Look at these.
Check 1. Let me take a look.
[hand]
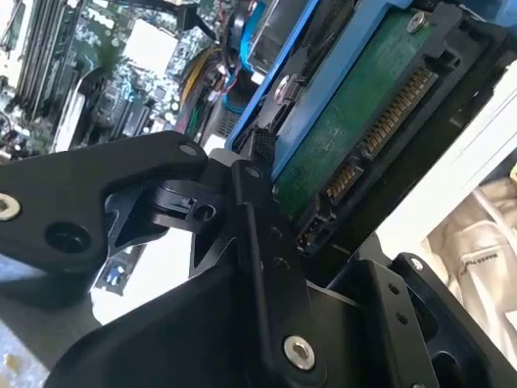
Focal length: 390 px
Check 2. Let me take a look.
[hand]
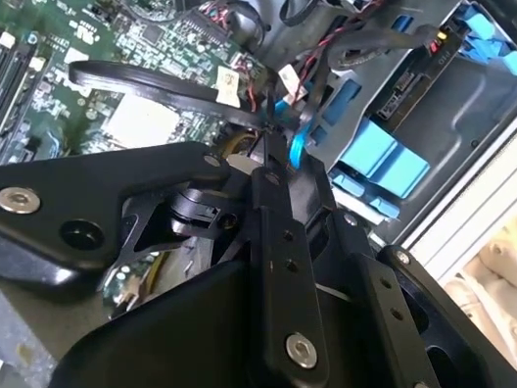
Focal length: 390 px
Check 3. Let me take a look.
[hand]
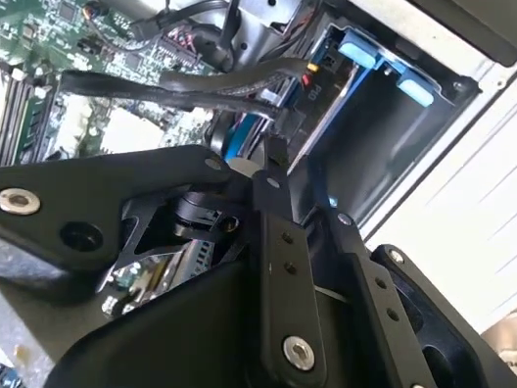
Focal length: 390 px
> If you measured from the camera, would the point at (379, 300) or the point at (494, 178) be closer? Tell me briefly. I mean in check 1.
The point at (379, 300).
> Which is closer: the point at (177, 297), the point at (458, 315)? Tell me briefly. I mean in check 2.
Should be the point at (177, 297).
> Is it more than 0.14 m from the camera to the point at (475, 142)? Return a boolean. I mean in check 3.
true
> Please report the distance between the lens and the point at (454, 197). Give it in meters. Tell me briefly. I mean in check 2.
It's roughly 0.220 m from the lens.
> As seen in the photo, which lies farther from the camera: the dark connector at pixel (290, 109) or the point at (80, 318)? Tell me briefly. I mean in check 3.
The dark connector at pixel (290, 109) lies farther out.
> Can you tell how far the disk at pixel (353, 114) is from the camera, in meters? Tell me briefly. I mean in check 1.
Close to 0.104 m.
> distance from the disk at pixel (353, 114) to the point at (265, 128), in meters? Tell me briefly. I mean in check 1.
About 0.054 m apart.
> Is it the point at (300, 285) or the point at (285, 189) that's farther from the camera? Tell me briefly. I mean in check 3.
I think the point at (285, 189).
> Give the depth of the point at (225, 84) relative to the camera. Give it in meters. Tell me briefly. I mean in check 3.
0.153 m, roughly.
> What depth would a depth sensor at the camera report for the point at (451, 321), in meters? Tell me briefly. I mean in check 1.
Roughly 0.098 m from the viewpoint.
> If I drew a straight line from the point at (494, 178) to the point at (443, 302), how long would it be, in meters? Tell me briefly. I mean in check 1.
0.817 m
